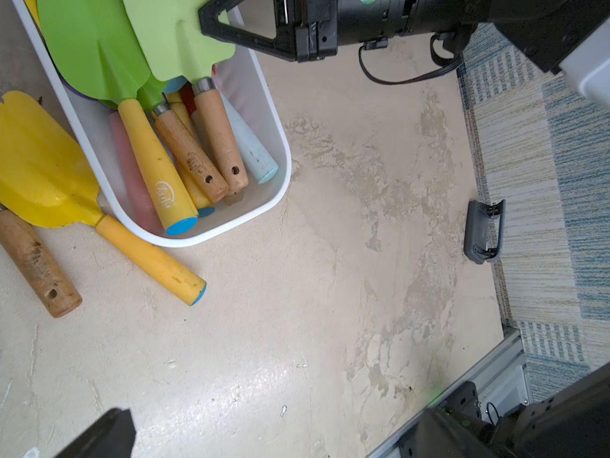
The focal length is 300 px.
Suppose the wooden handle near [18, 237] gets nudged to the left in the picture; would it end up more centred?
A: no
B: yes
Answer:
A: no
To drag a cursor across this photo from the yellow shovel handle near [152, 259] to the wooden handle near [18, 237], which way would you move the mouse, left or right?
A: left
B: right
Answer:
A: left
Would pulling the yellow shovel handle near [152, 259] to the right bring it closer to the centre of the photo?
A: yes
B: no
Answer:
A: yes
